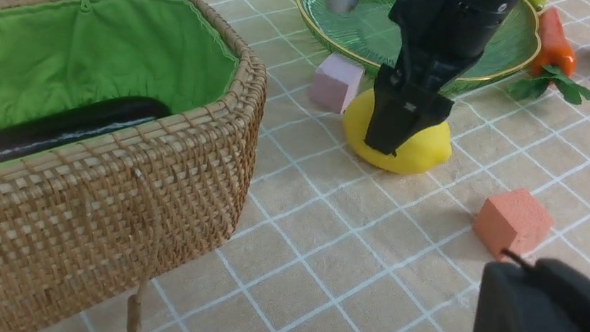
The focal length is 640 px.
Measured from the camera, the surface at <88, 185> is 33 cm away.
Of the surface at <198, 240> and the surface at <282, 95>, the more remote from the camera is the surface at <282, 95>.
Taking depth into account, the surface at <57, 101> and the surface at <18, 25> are 7 cm apart.
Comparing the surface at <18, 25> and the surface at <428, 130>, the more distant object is the surface at <428, 130>.
